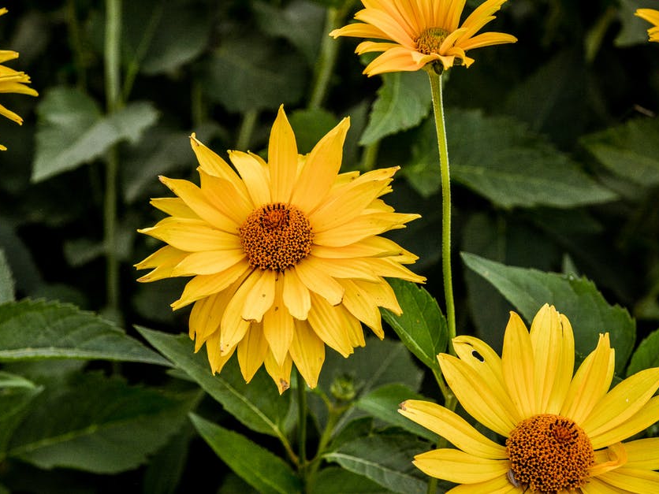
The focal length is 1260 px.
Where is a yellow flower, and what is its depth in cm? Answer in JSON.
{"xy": [550, 417], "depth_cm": 27.7}
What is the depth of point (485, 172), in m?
0.405
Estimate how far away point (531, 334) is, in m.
0.279
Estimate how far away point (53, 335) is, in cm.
32.2
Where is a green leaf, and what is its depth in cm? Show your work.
Pixel: (504, 163)
Edge pixels: (422, 138), (614, 197)
Size in the image = sqrt((614 - 422)^2 + (197 - 138)^2) = 201 px
True size ≈ 6.5 cm
Depth = focal length * true size / size in the image = 1260 * 6.5 / 201 = 40.7 cm
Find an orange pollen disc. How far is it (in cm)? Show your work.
Pixel: (549, 453)
Edge pixels: (505, 446), (593, 462)
Size in the image = sqrt((593 - 505)^2 + (462 - 446)^2) = 89 px
True size ≈ 1.9 cm
Depth = focal length * true size / size in the image = 1260 * 1.9 / 89 = 26.9 cm
